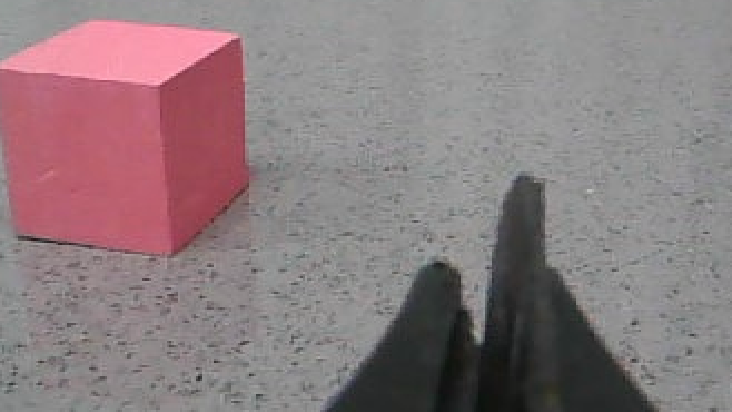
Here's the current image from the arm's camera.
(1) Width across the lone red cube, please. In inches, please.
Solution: 3.1
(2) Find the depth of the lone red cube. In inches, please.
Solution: 13.9
